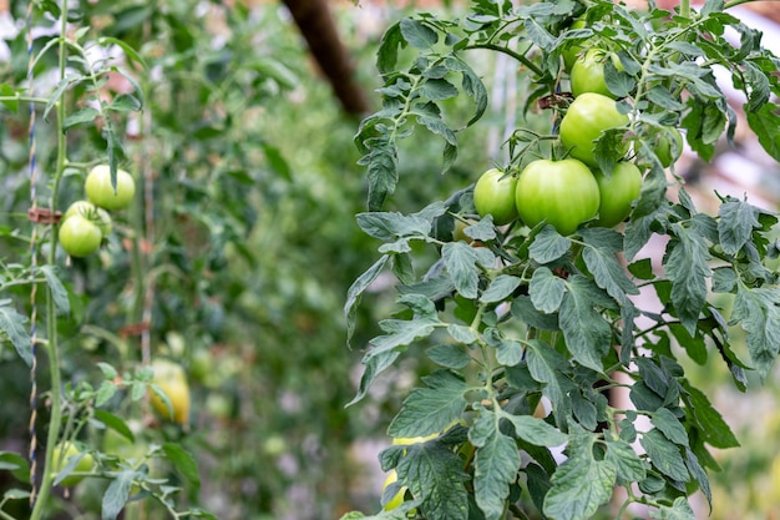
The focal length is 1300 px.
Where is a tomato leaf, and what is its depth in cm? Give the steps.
Position in the image: (688, 273)
Opposite edges: (685, 227), (690, 334)
Span in the image = √((690 − 685)² + (334 − 227)²) = 107 px
Real span ≈ 9.2 cm
Distance = focal length × real span / span in the image = 1300 × 9.2 / 107 = 111.8 cm
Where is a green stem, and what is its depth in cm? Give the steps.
Position in the image: (510, 54)
Opposite edges: (469, 45), (543, 71)
Span in the image = √((543 − 469)² + (71 − 45)²) = 78 px
Real span ≈ 7.8 cm
Distance = focal length × real span / span in the image = 1300 × 7.8 / 78 = 130.0 cm
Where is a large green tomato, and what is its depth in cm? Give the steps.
Position in the image: (557, 195)
Opposite edges: (517, 191), (598, 197)
Span in the image = √((598 − 517)² + (197 − 191)²) = 81 px
Real span ≈ 7.2 cm
Distance = focal length × real span / span in the image = 1300 × 7.2 / 81 = 115.6 cm
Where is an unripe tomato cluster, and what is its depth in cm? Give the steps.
Position in the image: (578, 166)
Opposite edges: (528, 226), (623, 69)
Span in the image = √((623 − 528)² + (226 − 69)²) = 184 px
Real span ≈ 16.5 cm
Distance = focal length × real span / span in the image = 1300 × 16.5 / 184 = 116.6 cm
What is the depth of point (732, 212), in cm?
116.6
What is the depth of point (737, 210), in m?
1.166
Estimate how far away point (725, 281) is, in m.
1.155
